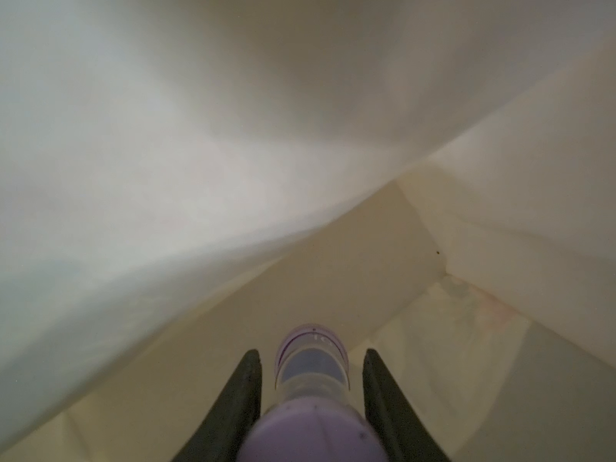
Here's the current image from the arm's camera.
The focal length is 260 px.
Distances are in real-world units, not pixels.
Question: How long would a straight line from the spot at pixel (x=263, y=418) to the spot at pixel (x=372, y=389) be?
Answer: approx. 1.2 in

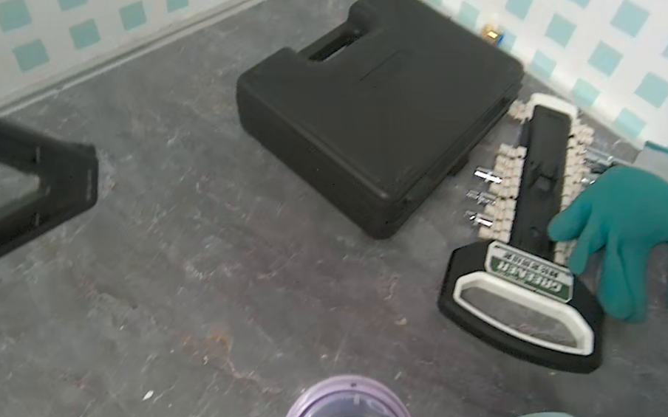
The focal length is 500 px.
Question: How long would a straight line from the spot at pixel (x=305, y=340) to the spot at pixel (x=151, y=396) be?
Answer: approx. 4.4 in

